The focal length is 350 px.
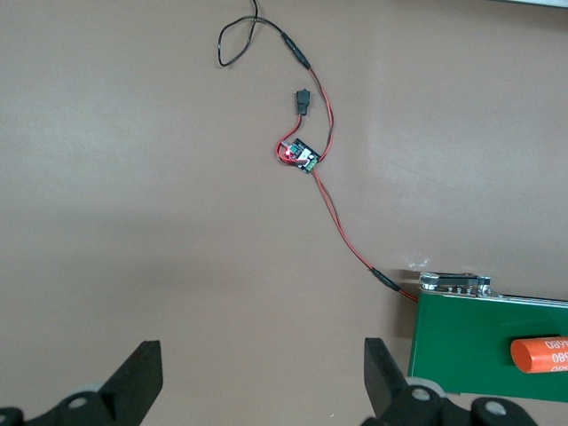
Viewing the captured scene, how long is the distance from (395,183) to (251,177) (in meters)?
0.234

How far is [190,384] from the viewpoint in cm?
58.7

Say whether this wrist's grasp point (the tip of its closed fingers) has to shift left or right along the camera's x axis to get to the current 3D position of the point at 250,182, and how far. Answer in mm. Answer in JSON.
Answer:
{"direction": "left", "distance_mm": 48}

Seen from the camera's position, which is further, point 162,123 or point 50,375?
point 50,375

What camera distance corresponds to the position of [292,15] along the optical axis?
21.02 inches

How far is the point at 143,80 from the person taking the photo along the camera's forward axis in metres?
0.541

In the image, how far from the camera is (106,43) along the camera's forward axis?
1.755ft

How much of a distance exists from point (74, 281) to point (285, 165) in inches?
15.73

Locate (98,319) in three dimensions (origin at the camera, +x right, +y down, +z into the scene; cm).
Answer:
(-31.7, 17.4, 57.5)

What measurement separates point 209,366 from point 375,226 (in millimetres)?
367

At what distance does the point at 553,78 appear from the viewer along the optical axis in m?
0.547

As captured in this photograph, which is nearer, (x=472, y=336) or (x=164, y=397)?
(x=472, y=336)

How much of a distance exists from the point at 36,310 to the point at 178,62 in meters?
0.473

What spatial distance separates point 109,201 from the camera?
0.558 meters

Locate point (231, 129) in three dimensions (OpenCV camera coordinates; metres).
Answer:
(-0.089, -0.140, 0.549)

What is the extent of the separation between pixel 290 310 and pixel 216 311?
0.410 feet

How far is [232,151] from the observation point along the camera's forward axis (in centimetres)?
55.2

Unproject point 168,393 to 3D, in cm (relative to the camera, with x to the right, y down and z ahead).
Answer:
(-20.4, 30.5, 58.8)

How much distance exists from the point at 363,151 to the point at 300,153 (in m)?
0.103

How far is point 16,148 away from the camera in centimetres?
54.8

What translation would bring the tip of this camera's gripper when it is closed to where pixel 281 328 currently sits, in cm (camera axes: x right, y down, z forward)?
(0.2, 12.7, 41.6)

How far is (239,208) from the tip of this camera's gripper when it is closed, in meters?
0.410

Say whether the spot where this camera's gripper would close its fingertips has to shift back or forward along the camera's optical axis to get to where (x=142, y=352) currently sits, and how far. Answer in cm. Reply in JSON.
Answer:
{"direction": "back", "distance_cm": 2.8}

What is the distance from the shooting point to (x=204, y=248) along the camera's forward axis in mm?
567
